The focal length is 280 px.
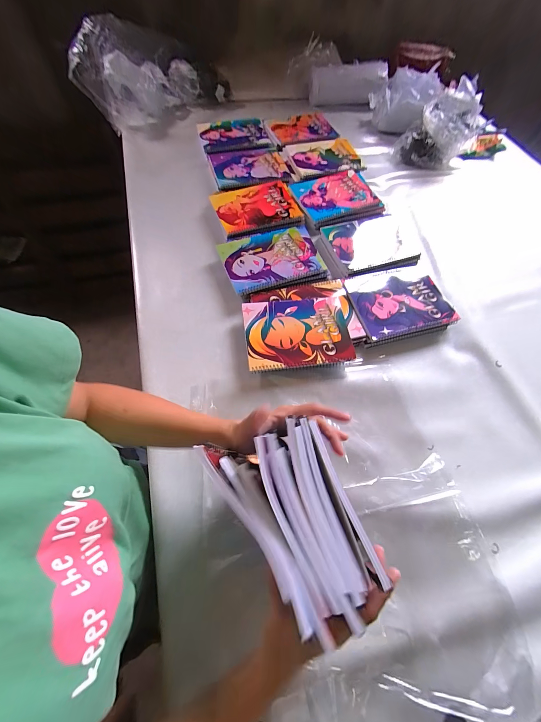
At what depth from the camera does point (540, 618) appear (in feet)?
1.201

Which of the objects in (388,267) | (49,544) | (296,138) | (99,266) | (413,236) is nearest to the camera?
(49,544)

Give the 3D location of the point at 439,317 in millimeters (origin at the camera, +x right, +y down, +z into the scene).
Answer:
(339, -88, 555)

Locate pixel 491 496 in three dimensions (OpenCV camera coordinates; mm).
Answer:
(347, 213, 435)

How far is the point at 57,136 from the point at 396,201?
4.155 feet

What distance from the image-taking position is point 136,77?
74.9 cm

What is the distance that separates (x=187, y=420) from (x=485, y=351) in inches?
22.75

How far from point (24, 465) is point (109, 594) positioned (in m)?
0.118

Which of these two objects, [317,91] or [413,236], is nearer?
[413,236]

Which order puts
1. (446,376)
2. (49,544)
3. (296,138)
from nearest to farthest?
(49,544), (446,376), (296,138)

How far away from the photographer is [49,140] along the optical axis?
1.062 meters

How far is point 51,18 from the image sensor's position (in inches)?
32.91

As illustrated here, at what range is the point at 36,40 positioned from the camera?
878 millimetres

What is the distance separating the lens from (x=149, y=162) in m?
0.793

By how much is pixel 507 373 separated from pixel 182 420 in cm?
59.7

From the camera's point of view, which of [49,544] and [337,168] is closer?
[49,544]

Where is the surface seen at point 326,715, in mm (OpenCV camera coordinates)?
(65, 414, 323)

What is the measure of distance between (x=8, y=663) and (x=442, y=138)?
116.1cm

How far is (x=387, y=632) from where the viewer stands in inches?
13.95

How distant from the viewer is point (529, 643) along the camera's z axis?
13.95 inches

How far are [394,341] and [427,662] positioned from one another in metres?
0.469

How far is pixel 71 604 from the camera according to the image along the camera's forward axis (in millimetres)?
180

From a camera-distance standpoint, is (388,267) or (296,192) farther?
(296,192)
